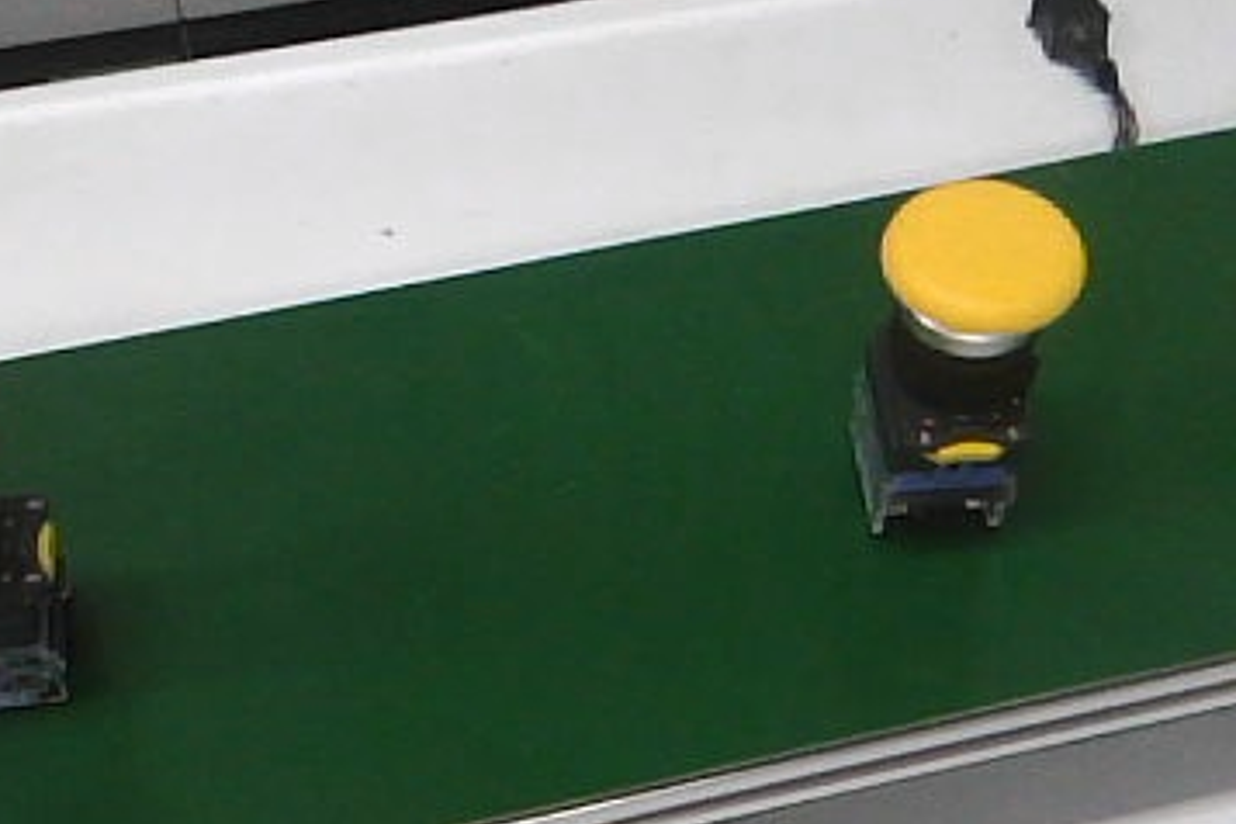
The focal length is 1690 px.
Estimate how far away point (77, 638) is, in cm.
36.5
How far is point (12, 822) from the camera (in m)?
0.341
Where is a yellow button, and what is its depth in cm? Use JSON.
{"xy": [984, 257], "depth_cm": 31.3}
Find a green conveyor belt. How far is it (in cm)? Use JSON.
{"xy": [486, 545], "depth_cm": 37.6}
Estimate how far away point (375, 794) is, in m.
0.343
